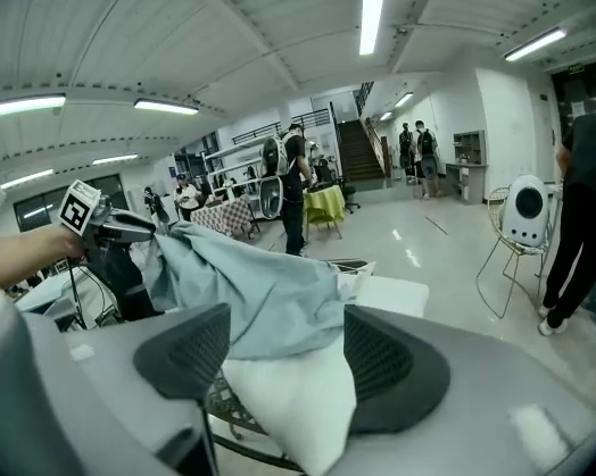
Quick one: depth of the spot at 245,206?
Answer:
2.89 m
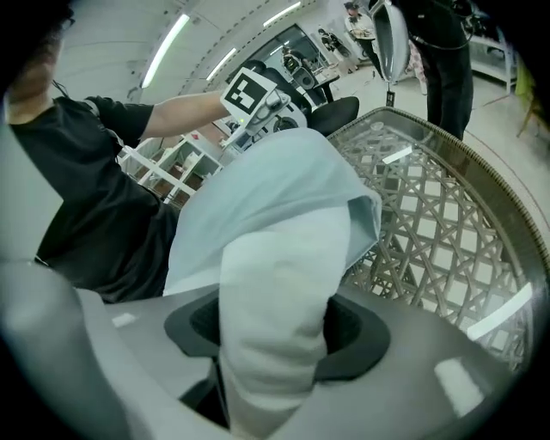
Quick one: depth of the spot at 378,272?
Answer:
0.13 m
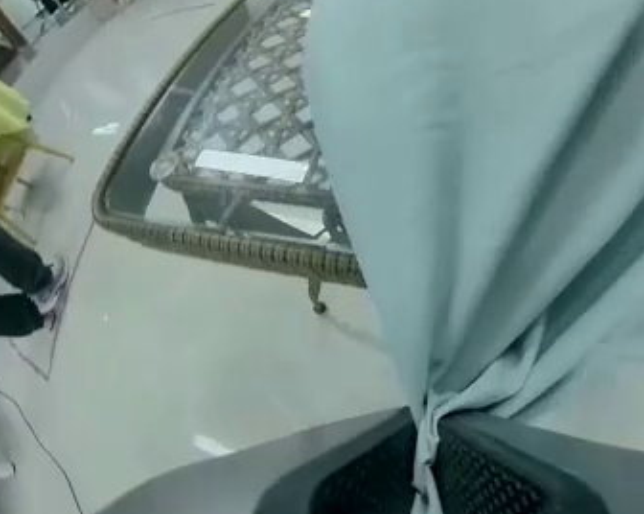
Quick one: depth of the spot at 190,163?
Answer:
0.27 m
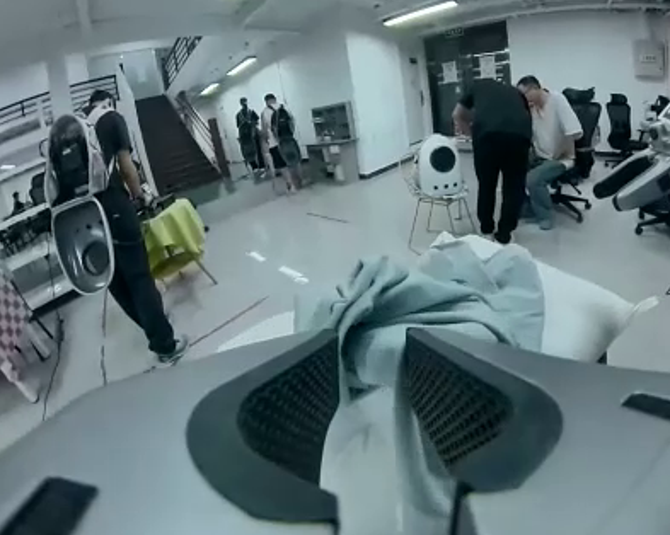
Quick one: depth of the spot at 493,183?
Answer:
1.47 m
